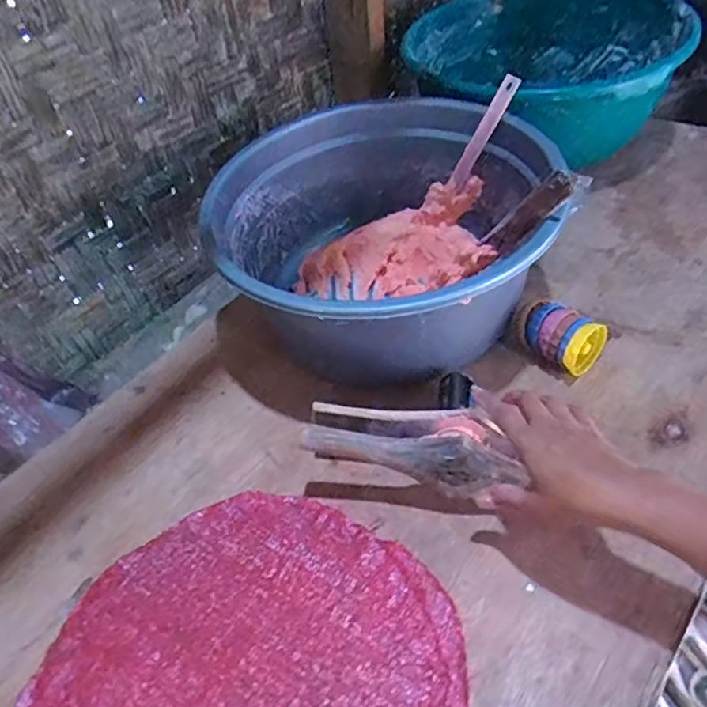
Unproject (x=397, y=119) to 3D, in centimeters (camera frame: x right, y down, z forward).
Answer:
(5.9, -31.3, 78.5)

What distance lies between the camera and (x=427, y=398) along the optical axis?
68.2 cm

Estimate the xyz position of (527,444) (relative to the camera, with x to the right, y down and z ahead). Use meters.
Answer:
(0.142, 0.075, 0.481)

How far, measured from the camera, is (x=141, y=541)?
59.5 cm

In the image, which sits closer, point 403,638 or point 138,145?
point 403,638

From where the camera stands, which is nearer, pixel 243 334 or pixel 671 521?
pixel 671 521

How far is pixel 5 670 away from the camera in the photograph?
0.511 metres

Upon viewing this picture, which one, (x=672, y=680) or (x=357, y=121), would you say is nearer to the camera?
(x=357, y=121)

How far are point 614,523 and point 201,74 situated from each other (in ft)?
2.549

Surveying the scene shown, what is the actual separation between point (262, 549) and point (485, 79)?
96.3cm

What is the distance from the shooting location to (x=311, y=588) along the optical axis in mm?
535

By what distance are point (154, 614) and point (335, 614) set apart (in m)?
0.165

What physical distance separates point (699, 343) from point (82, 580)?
0.699 metres

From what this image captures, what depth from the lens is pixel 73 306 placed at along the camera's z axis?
2.700 ft

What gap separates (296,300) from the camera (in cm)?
56.8

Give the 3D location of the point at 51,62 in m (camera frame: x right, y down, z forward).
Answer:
(-0.347, -0.335, 0.675)

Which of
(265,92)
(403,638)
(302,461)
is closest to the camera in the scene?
(403,638)

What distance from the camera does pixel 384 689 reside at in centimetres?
47.4

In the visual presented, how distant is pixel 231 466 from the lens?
64.8 cm

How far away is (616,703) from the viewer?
450mm

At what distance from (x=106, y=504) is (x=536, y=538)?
0.448m

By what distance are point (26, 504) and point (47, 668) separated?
0.194 m

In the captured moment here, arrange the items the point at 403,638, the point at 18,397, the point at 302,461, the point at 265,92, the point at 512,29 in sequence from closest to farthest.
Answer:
the point at 403,638 < the point at 302,461 < the point at 18,397 < the point at 265,92 < the point at 512,29
